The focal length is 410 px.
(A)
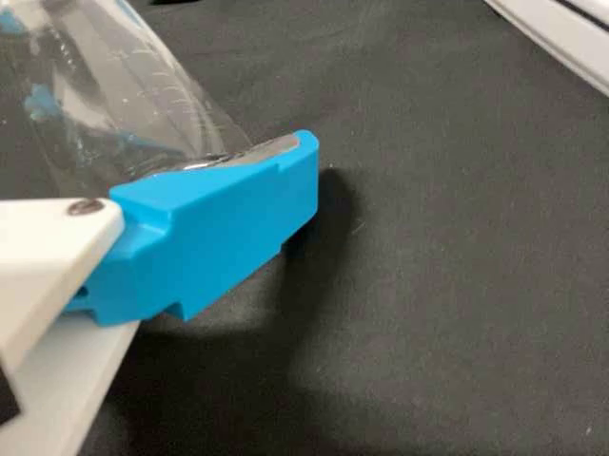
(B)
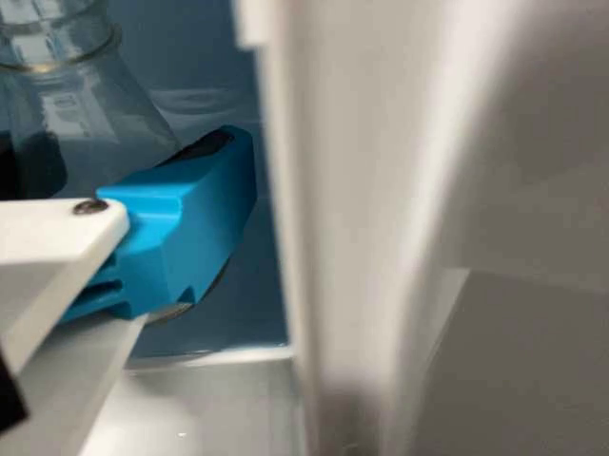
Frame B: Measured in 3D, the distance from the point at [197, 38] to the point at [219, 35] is 0.013 metres.
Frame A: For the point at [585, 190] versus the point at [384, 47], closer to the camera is the point at [585, 190].
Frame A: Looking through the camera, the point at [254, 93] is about 0.245 metres away.
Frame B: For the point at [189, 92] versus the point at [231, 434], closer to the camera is the point at [231, 434].
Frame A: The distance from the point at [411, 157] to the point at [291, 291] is 0.083 metres.
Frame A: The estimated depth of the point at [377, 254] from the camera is 0.162 metres.
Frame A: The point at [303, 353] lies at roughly 0.144 metres from the camera.
